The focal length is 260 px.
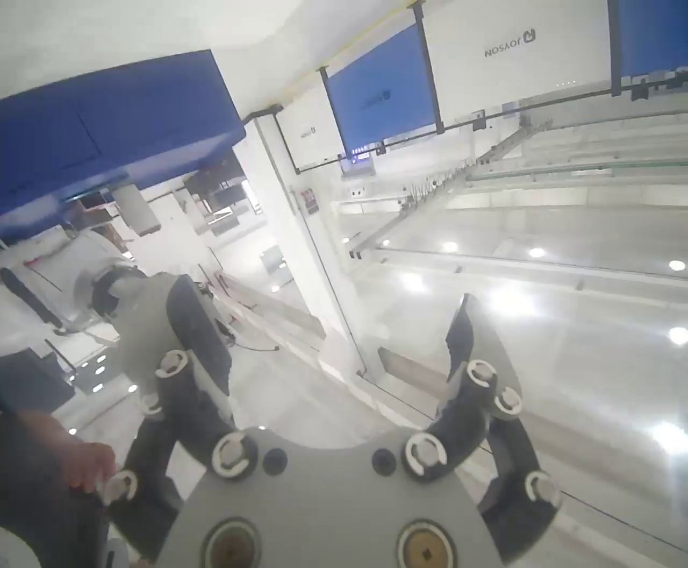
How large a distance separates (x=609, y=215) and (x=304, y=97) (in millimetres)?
5030

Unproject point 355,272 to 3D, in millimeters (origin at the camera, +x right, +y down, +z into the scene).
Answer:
(461, -238, 5776)

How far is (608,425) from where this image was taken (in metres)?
2.94

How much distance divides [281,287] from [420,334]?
3963mm

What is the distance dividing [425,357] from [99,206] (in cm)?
537.6

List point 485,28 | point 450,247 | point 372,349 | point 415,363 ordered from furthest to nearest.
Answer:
point 372,349 → point 415,363 → point 450,247 → point 485,28

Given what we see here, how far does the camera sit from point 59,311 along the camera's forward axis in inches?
9.48

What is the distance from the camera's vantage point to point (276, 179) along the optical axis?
14.117 feet

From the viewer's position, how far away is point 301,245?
4.91m

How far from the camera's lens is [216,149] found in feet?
2.44

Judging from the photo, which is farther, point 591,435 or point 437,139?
point 437,139

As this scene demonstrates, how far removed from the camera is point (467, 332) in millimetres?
101

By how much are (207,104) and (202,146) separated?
10.5cm

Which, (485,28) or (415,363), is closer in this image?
(485,28)

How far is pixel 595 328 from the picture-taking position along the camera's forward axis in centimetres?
305.5

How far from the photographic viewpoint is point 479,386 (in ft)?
0.26

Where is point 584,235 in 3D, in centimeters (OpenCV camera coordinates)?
(380.0, -72.3, 369.4)

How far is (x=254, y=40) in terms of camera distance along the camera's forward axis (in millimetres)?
501

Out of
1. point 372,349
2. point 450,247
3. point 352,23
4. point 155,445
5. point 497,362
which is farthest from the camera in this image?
point 372,349

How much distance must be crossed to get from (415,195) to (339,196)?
1693mm

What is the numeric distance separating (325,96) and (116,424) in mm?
7896

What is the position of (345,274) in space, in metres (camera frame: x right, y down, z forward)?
(0.245, -0.204, 5.500)

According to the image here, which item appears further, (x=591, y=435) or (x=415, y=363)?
(x=415, y=363)
